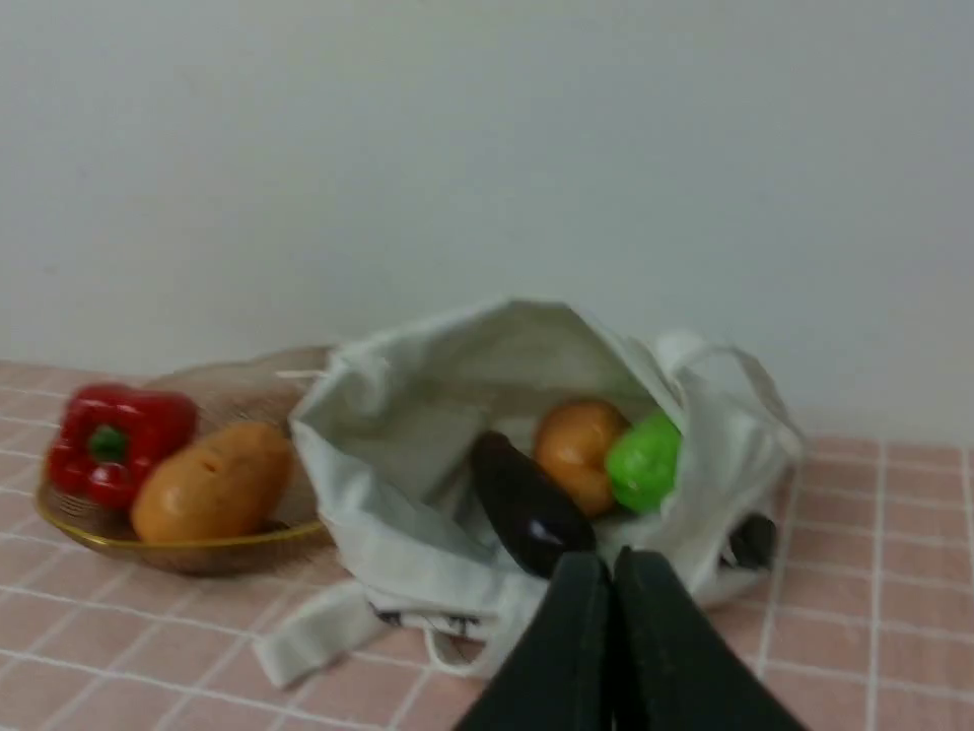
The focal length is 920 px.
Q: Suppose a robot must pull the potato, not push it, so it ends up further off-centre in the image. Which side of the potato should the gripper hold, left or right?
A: left
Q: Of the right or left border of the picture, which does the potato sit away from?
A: right
